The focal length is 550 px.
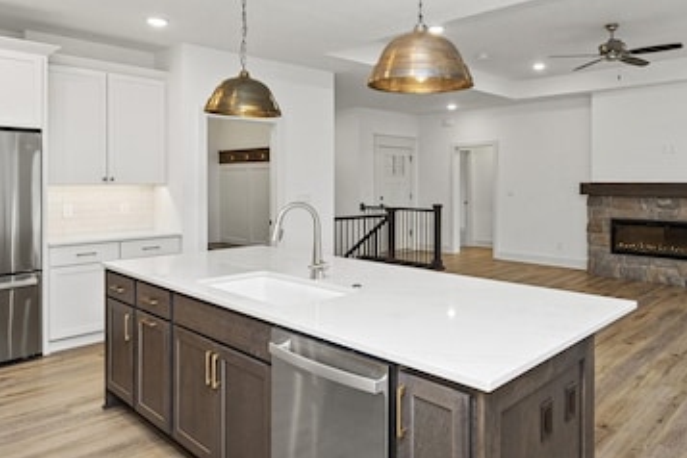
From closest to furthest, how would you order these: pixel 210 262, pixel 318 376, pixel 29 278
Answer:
1. pixel 318 376
2. pixel 210 262
3. pixel 29 278

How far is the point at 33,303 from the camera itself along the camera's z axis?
4676 mm

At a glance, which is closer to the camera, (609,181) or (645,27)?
(645,27)

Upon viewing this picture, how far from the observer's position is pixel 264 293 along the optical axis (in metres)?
3.03

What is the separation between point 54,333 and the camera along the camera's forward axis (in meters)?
4.85

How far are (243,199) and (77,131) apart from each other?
457cm

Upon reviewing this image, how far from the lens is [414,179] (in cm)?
1058

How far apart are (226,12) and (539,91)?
5.10m

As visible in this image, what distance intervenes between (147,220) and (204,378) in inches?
138

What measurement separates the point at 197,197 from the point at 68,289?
1.31 meters

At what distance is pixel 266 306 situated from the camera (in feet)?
7.29

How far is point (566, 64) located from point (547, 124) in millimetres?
1859

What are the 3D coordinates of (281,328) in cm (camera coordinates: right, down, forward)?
(-21, 36, 211)

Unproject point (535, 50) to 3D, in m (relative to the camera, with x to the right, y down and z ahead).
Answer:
(2.25, -2.07, 6.04)

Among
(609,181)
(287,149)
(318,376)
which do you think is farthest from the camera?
(609,181)

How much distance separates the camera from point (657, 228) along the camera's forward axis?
6967 millimetres

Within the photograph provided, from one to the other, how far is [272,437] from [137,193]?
13.5ft

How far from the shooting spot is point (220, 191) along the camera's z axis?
10.0 meters

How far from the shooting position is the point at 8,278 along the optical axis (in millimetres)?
4555

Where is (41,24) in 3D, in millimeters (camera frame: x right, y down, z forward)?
(-2526, -1760, 4951)

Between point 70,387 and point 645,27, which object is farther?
point 645,27

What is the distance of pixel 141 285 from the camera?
3.17m
